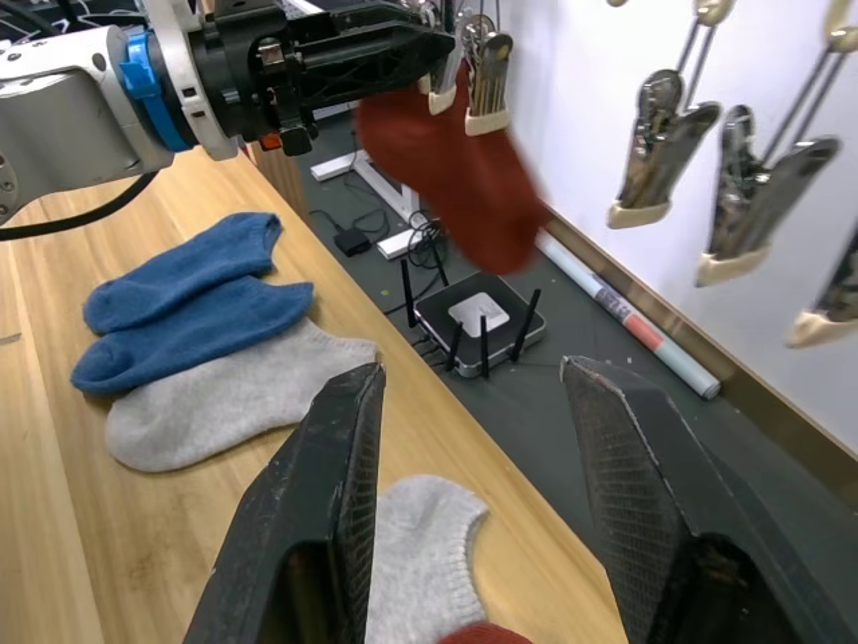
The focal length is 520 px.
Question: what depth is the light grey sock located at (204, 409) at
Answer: approx. 34.9 cm

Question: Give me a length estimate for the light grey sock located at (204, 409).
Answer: approx. 19.1 cm

